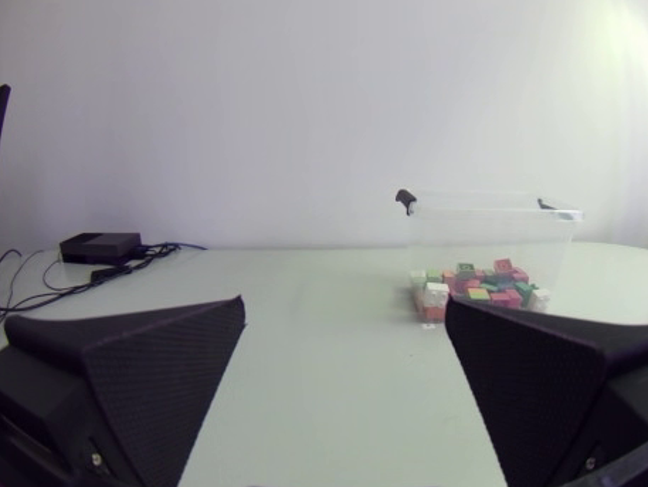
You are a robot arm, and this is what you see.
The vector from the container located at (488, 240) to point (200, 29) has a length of 82.7 cm.
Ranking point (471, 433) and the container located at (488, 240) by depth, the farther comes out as the container located at (488, 240).
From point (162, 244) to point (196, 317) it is 82.5 cm.
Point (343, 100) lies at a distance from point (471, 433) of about 71.5 cm.
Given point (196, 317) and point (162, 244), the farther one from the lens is point (162, 244).
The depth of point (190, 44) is 67.5 cm.
